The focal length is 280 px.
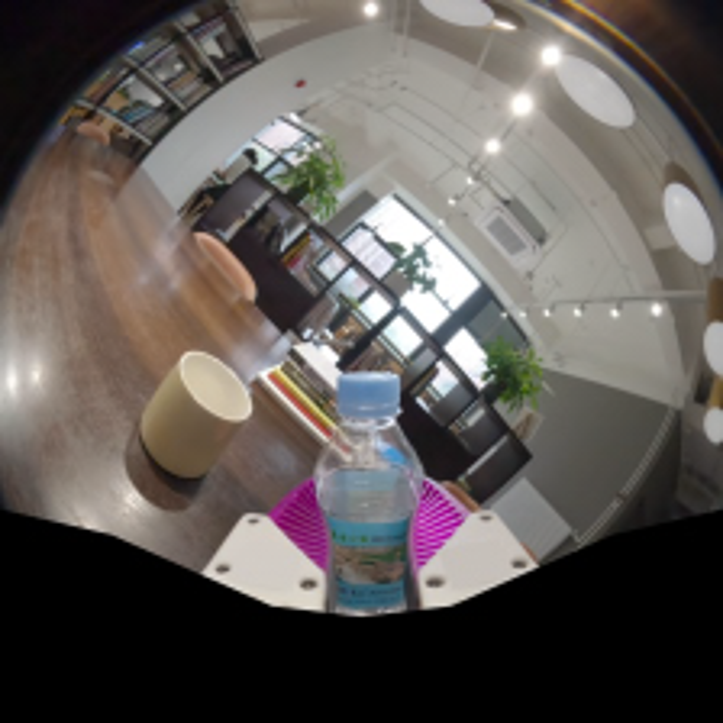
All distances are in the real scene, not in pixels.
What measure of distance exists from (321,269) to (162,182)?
436.8 centimetres

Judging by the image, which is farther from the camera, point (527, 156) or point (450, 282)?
point (450, 282)

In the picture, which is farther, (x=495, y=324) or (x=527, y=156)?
(x=495, y=324)

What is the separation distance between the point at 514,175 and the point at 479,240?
7.892ft

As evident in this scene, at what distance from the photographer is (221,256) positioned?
903mm

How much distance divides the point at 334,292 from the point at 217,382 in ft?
5.28

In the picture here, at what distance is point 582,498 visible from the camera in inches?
88.63

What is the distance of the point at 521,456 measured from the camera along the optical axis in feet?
6.19

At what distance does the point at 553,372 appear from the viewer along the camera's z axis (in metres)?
4.98

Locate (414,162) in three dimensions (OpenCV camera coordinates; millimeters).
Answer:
(1154, -4370, 5038)

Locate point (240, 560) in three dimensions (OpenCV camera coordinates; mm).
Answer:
(-43, 70, 73)

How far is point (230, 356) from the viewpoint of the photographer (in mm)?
480

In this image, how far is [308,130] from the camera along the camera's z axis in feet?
17.54

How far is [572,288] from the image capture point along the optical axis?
4.06 meters

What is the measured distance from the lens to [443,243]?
5.97m

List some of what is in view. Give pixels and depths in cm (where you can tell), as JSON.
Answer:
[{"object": "wooden floor", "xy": [82, 275]}, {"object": "clear plastic water bottle", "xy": [369, 501]}, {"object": "dark bookshelf", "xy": [162, 72]}, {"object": "cream-coloured paper cup", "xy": [195, 408], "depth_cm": 18.3}]

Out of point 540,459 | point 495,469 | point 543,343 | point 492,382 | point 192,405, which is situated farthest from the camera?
point 543,343

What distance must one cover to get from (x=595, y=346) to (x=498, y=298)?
2.66 metres
